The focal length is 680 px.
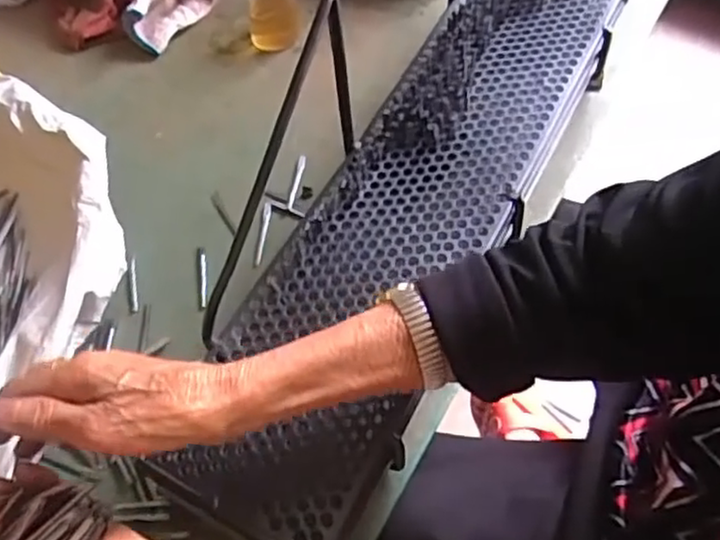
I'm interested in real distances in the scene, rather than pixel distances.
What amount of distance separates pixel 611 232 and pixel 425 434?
218 millimetres

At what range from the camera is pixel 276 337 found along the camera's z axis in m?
0.486

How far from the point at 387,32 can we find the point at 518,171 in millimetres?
291

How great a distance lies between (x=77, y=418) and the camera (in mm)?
355

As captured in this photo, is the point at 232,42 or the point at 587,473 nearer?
the point at 587,473

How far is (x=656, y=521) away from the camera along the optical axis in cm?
44.2

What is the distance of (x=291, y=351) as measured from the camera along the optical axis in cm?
37.7

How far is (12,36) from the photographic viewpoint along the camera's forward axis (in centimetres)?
77.7

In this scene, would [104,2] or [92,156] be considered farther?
[104,2]

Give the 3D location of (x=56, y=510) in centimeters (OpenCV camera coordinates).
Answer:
(-16.9, 13.3, 37.6)

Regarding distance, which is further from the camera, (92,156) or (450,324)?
(92,156)

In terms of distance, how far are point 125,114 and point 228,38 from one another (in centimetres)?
15.2

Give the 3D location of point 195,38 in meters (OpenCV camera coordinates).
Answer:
(-0.189, -0.267, 0.765)

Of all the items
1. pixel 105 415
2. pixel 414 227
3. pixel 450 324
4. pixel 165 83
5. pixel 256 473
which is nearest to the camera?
pixel 105 415

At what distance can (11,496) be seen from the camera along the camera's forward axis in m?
0.380

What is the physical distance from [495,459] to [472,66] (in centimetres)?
33.5

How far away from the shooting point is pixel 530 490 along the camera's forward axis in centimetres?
53.7

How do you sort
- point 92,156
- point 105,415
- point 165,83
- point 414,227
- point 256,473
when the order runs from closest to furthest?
point 105,415 → point 256,473 → point 414,227 → point 92,156 → point 165,83

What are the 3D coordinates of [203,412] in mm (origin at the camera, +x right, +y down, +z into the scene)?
(-82, 75, 355)

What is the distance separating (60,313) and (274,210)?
0.681 feet

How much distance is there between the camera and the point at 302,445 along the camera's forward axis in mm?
443

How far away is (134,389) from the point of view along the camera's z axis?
35.6 centimetres

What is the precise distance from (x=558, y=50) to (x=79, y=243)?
0.439 metres
